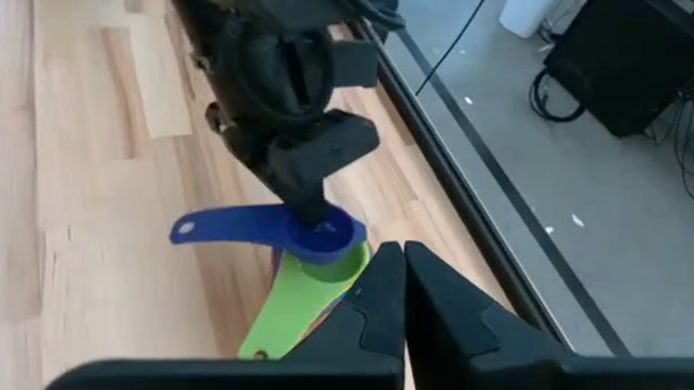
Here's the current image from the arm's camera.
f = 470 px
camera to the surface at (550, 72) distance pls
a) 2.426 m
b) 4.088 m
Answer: a
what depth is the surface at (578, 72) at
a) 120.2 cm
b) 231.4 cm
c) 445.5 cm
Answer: b
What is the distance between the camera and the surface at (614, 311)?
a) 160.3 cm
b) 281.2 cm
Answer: a
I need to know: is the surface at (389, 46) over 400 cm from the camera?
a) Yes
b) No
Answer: b
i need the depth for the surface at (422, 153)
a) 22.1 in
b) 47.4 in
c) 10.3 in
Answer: a
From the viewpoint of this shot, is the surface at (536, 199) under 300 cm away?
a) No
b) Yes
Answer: b
